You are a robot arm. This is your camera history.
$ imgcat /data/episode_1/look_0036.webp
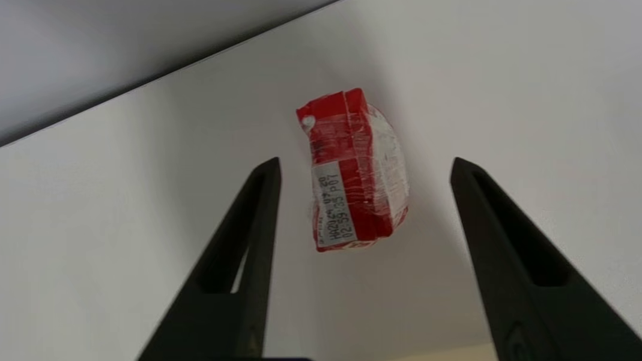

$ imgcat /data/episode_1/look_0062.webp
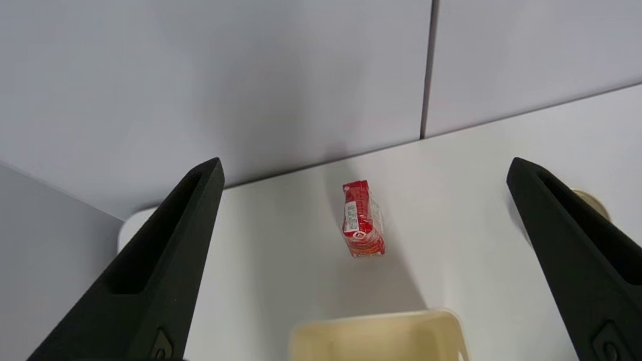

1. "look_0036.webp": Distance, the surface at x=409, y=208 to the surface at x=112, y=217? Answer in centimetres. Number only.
17.5
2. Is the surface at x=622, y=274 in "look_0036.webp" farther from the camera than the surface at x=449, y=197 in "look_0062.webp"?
No.
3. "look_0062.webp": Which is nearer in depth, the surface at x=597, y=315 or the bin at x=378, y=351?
surface at x=597, y=315
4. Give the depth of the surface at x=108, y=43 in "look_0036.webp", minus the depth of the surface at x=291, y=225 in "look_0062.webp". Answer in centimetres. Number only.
-24.2
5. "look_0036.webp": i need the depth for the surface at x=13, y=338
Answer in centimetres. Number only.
24.7
